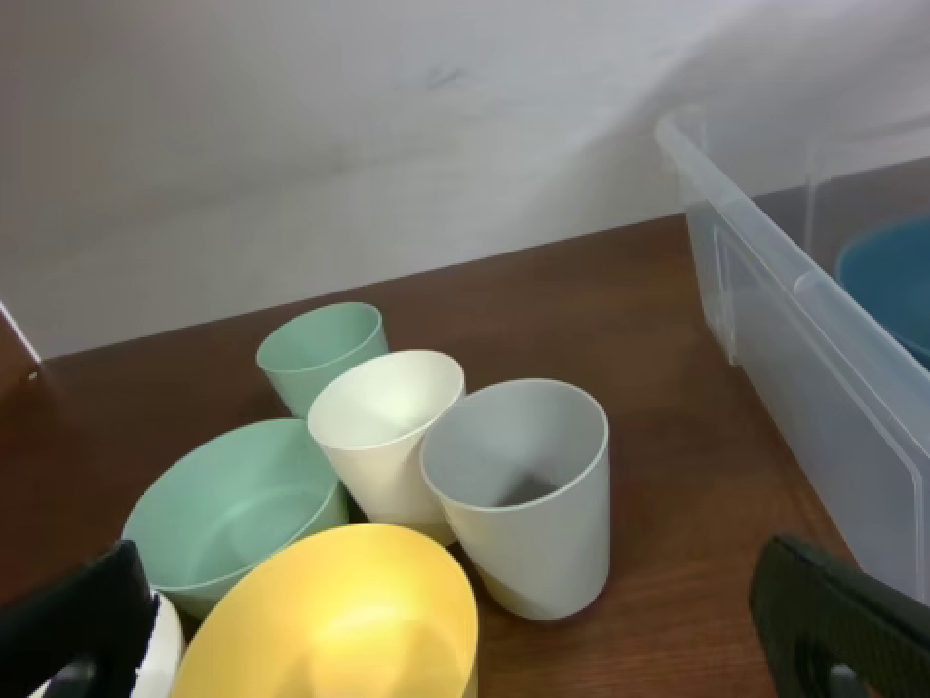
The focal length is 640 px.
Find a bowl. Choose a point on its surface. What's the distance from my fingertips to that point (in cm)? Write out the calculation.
Where the fingertips would meet: pixel (452, 572), depth ≈ 9.5 cm
Bowl: pixel (346, 620), depth ≈ 29.1 cm
Forward = object depth - fingertip depth = 29.1 - 9.5 = 19.6 cm
Right of the fingertips ≈ -5.1 cm
Down from the fingertips ≈ 9.2 cm
Distance = √(forward² + right² + down²) = √(19.6² + (-5.1)² + 9.2²) = 22.2 cm
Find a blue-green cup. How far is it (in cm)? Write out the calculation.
Pixel: (332, 338)
Opposite edges: (273, 386), (373, 308)
Span in the image = √((373 - 273)² + (386 - 308)²) = 127 px
True span ≈ 7.7 cm
Depth = focal length · true span / span in the image = 640 · 7.7 / 127 = 38.8 cm
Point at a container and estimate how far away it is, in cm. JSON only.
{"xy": [831, 151], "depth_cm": 55.9}
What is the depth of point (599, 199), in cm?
59.3
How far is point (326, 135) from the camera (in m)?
0.574
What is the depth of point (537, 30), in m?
0.523
